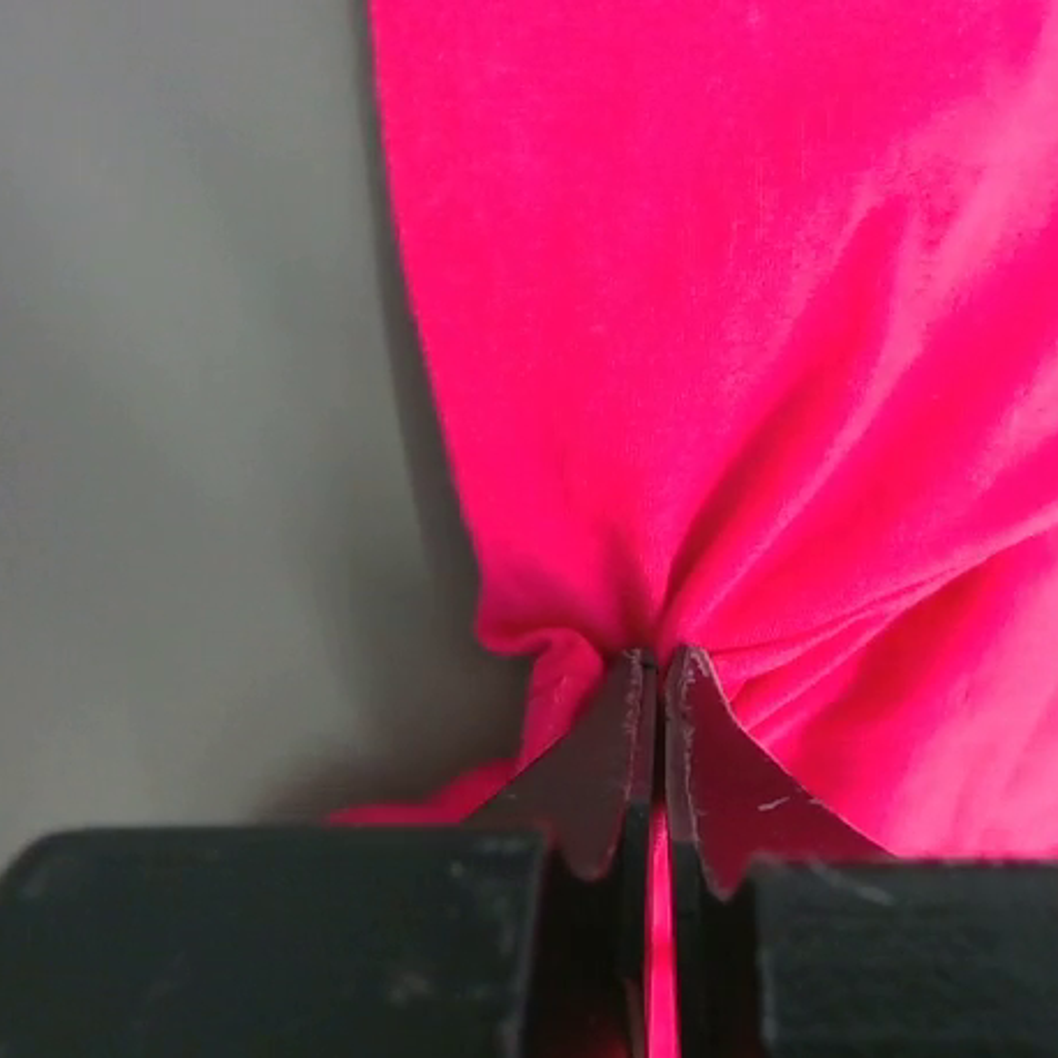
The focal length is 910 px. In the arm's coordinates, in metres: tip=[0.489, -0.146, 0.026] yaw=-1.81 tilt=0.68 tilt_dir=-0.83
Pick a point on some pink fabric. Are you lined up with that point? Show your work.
Pink fabric: at (904, 356)
Spot straight below the gripper: (662, 671)
Gap right in the picture ≈ 0.042 m
Gap up in the picture ≈ 0.049 m
Picture right, in the arm's axes = (cos(yaw), sin(yaw)) = (cos(-1.81), sin(-1.81)) = (-0.237, -0.972)
Picture up, in the arm's axes = (-sin(yaw), cos(yaw)) = (0.972, -0.237)
Move = gap right * picture right + gap up * picture up = 0.042 * (-0.237, -0.972) + 0.049 * (0.972, -0.237) = (0.038, -0.052) m
Target = tip + move = (0.489, -0.146) + (0.038, -0.052) = (0.527, -0.198) m
Length of the move = sqrt(0.038^2 + (-0.052)^2) = 0.064 m
Lined up (within 0.02 m)? 0.064 >= 0.02, so no
